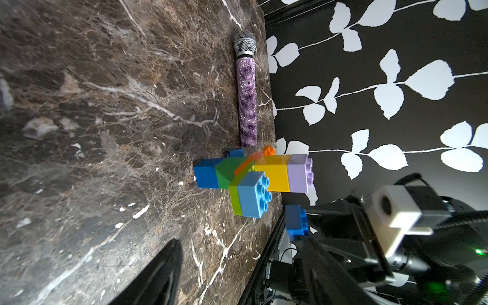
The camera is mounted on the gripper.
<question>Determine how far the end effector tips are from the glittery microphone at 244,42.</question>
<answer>0.372 m</answer>
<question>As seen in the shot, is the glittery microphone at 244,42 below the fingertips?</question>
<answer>no</answer>
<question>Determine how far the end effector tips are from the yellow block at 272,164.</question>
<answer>0.115 m</answer>
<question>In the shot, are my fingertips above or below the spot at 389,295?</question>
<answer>above</answer>
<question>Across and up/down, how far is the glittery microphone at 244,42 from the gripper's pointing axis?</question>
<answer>right 0.012 m, up 0.111 m</answer>
